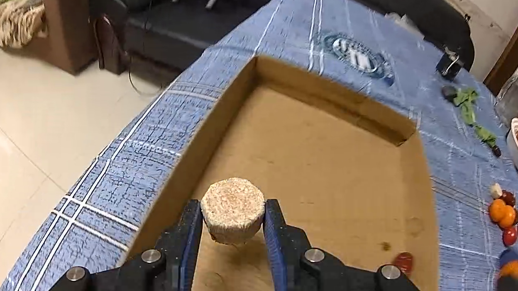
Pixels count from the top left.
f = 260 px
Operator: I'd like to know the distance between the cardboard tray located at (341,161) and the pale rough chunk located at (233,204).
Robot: Around 153 millimetres.
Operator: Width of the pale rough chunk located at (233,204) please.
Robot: It's about 28 millimetres across.
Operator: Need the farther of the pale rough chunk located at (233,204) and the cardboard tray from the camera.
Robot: I think the cardboard tray.
